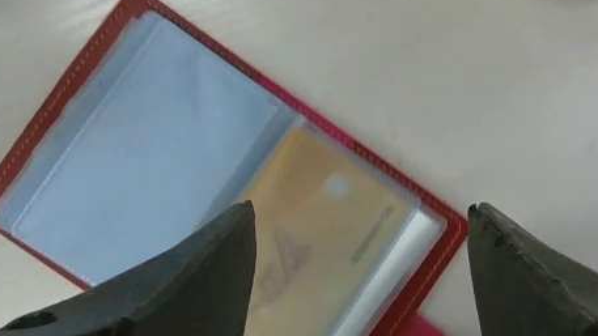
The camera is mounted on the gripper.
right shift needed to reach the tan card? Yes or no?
no
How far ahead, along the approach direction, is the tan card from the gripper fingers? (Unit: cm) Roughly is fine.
3 cm along the approach axis.
